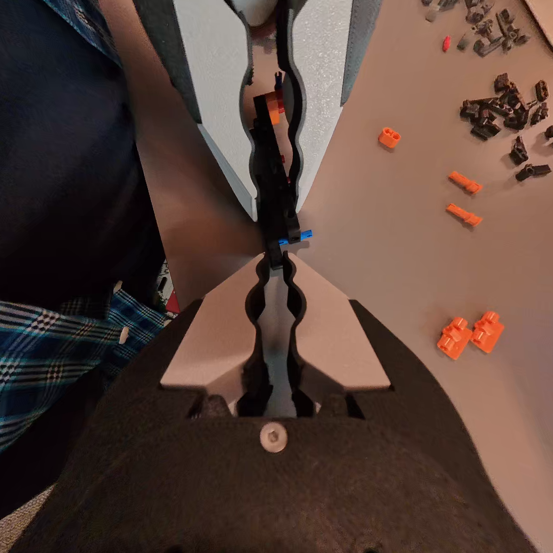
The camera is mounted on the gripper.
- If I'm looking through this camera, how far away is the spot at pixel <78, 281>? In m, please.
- 0.139 m.
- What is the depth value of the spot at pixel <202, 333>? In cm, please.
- 7.8 cm.
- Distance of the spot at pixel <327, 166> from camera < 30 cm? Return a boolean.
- True
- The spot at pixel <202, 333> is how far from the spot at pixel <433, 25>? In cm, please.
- 36.5 cm.
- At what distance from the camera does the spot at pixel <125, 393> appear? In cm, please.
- 6.1 cm.
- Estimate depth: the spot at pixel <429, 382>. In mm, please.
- 65 mm.
